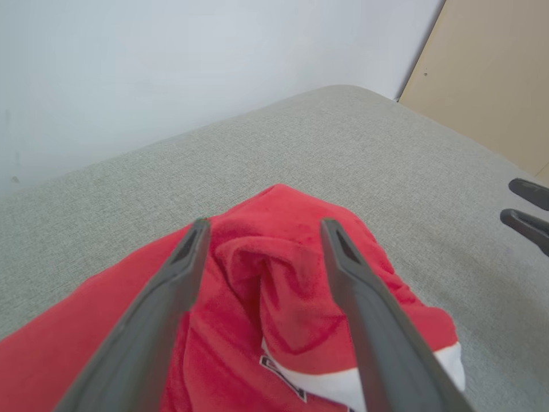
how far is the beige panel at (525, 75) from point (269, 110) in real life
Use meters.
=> 0.940
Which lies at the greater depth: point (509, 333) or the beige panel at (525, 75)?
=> beige panel at (525, 75)
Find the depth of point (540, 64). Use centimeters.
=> 82.3
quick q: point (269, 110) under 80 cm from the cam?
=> Yep
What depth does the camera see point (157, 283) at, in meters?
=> 0.074
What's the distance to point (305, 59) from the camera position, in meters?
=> 0.636
